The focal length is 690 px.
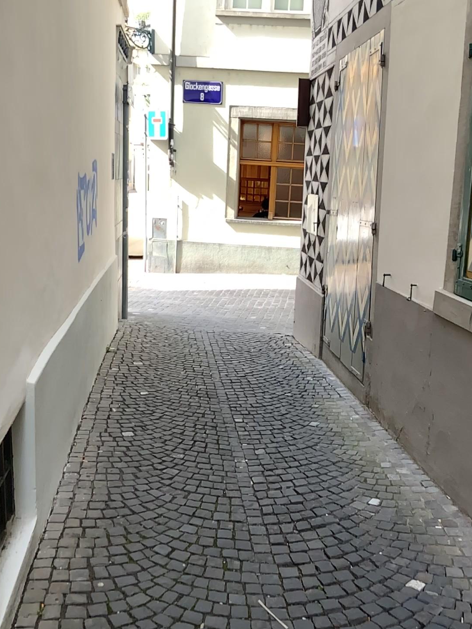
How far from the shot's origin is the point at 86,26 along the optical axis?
4.72 m

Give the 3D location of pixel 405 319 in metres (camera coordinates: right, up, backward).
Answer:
(1.08, -0.03, -4.36)

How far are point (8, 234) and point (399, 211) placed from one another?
8.95ft

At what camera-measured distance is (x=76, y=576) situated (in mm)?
2800

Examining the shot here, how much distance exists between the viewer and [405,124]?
4354 millimetres

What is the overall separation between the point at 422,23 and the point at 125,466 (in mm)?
3119

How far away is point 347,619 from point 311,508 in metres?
0.96

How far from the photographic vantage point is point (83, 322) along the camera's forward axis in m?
4.80

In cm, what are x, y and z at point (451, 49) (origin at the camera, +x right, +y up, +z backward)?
(116, 143, -371)

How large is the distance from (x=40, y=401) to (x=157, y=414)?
1.87m

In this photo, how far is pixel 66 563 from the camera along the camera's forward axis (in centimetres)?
289

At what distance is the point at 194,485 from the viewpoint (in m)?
3.79

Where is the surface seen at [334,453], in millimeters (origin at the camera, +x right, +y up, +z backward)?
(621, -877, -4350)

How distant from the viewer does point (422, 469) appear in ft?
13.3

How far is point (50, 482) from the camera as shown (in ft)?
11.1

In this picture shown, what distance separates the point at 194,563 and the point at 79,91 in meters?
3.06

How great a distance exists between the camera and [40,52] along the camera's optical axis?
3.06 metres

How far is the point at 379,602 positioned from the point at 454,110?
2.51 meters
